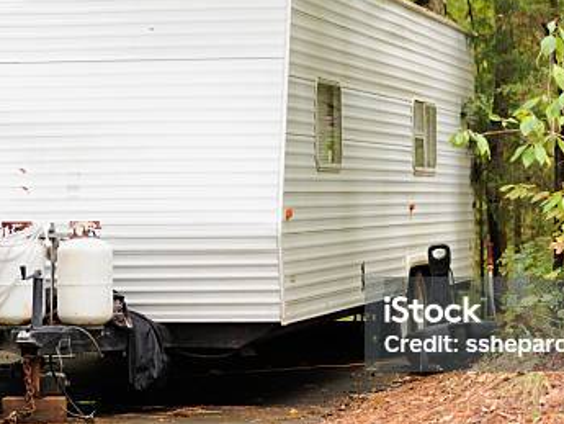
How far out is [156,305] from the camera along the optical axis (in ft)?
39.5

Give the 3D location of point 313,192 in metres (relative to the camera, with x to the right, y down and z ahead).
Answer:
(0.24, -0.15, 12.54)

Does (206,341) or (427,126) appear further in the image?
(427,126)

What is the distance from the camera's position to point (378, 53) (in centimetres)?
1453

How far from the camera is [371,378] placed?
47.9ft

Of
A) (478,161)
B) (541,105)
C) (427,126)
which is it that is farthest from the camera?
(478,161)

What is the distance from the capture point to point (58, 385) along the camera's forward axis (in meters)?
11.7

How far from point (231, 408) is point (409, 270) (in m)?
3.44

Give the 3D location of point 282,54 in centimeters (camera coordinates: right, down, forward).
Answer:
(0, -117, 1202)

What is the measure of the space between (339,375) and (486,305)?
7.33 feet

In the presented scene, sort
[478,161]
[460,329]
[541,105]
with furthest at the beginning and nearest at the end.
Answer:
[478,161] > [460,329] > [541,105]

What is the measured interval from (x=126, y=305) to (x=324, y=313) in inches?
66.9

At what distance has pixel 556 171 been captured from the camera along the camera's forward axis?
19.3 meters

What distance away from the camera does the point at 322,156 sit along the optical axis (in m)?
12.9

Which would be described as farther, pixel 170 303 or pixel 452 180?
pixel 452 180

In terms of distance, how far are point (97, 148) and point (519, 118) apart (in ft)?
10.5

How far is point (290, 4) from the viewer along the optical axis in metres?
12.1

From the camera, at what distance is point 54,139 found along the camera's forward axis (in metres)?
12.2

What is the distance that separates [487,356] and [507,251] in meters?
12.2

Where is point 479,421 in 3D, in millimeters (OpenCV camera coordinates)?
(1251, 1324, 10208)

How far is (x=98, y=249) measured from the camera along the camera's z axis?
11.5 metres

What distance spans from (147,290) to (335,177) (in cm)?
204

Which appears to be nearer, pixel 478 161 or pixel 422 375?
pixel 422 375
